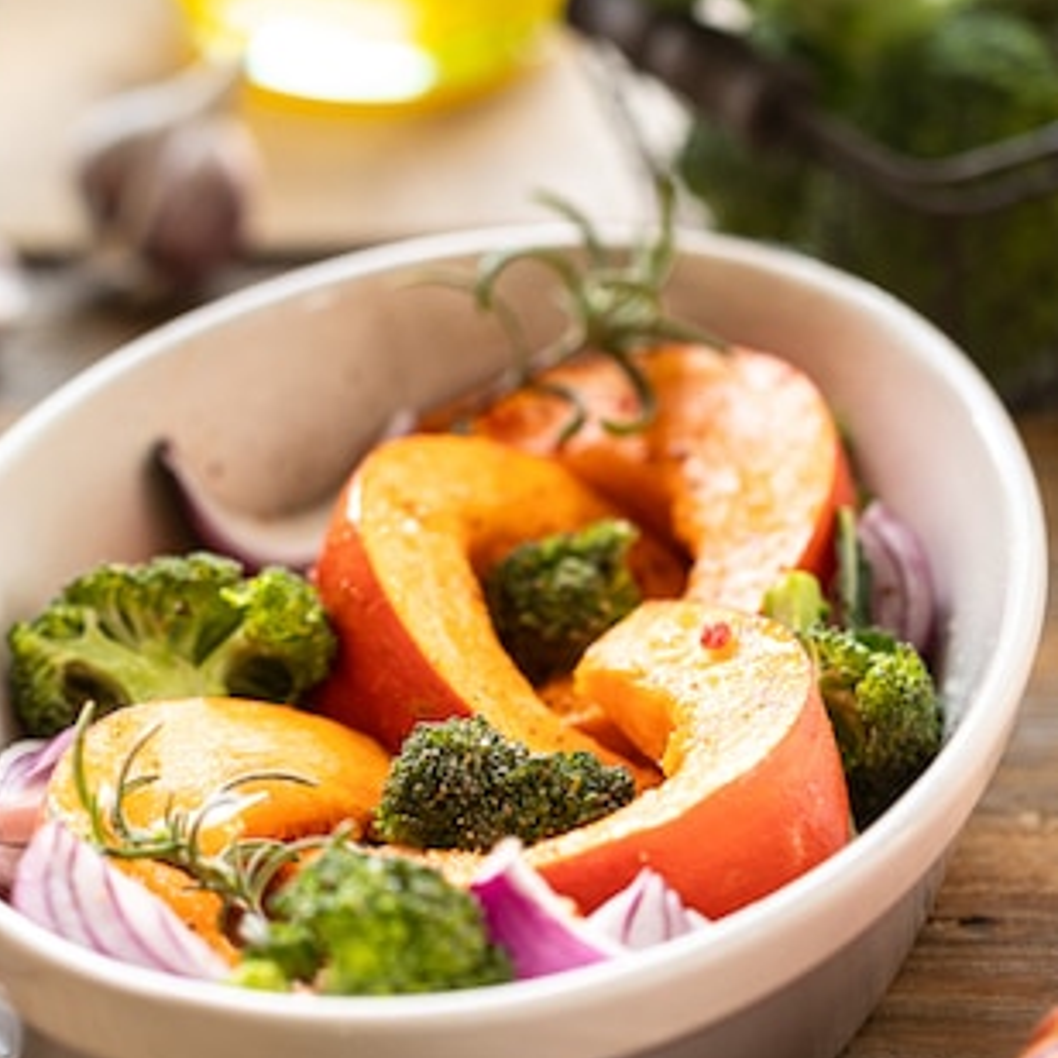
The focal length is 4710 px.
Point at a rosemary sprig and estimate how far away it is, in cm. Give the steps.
Location: (592, 310)
Edge pixels: (558, 441), (664, 180)
Apparent size = sqrt((664 - 558)^2 + (441 - 180)^2) = 282 px
Physical size: about 6.4 cm
Depth = focal length * physical size / apparent size = 4710 * 6.4 / 282 = 106.9 cm
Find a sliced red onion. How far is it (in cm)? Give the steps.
Location: (561, 922)
Edge pixels: (479, 901), (702, 925)
Apparent size = sqrt((702 - 479)^2 + (925 - 901)^2) = 224 px
Physical size: about 4.1 cm
Depth = focal length * physical size / apparent size = 4710 * 4.1 / 224 = 86.2 cm
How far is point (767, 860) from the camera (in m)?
0.894
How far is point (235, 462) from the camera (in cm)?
106.6
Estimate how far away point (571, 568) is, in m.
0.995
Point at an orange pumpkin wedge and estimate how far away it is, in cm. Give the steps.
Location: (699, 458)
Edge pixels: (513, 393), (833, 513)
Apparent size = sqrt((833 - 513)^2 + (513 - 393)^2) = 342 px
Physical size: about 7.5 cm
Depth = focal length * physical size / apparent size = 4710 * 7.5 / 342 = 103.3 cm
